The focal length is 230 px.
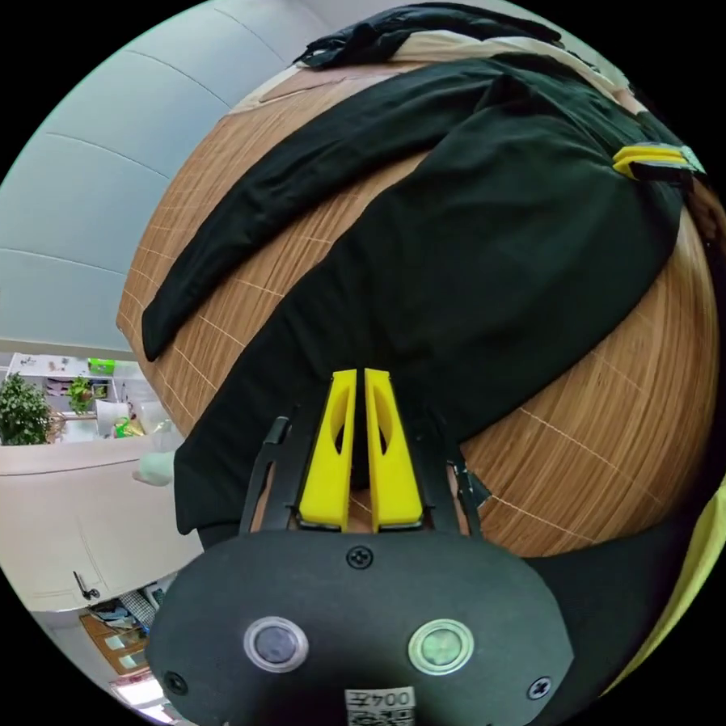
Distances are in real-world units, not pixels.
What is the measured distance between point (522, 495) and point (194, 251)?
0.612 metres

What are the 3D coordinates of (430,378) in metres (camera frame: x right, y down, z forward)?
(0.057, 0.013, 0.190)

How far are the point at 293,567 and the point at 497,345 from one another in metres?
0.195

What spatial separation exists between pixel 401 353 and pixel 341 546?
0.168 meters

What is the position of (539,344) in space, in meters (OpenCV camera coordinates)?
(0.149, -0.018, 0.161)

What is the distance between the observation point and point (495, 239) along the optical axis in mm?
173

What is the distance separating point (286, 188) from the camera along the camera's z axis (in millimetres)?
269

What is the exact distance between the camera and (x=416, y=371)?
0.193 m

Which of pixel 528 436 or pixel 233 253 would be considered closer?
pixel 528 436

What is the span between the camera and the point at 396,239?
0.664ft

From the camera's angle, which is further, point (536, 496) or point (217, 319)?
point (217, 319)

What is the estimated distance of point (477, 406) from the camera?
0.178 metres

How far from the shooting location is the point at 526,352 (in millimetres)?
164

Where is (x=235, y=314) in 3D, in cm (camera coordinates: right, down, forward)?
(-18.6, -7.3, 30.3)

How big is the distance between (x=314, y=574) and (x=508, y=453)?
0.655 feet

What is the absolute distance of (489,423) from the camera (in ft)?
0.577

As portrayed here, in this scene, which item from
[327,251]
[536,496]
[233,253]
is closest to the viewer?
[536,496]

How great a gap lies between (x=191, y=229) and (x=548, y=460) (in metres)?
0.763

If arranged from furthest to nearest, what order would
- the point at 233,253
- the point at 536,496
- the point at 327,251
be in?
1. the point at 233,253
2. the point at 327,251
3. the point at 536,496

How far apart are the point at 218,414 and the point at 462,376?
0.947ft

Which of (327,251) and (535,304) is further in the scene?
(327,251)

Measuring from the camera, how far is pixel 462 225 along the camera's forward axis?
0.599 ft

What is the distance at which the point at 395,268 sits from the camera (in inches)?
8.00
